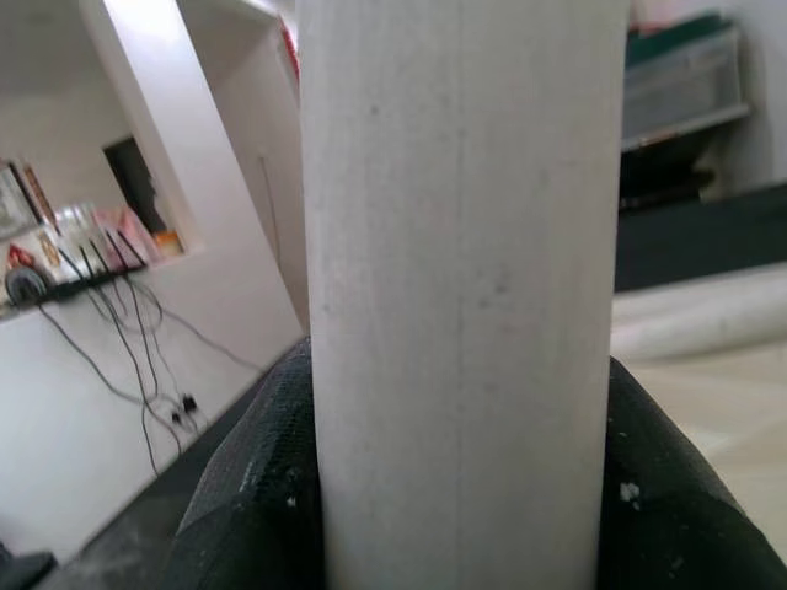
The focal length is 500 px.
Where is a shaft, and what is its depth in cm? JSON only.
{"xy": [460, 295], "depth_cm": 5.4}
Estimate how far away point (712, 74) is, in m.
0.957
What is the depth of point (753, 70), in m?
0.908
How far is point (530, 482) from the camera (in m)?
0.056
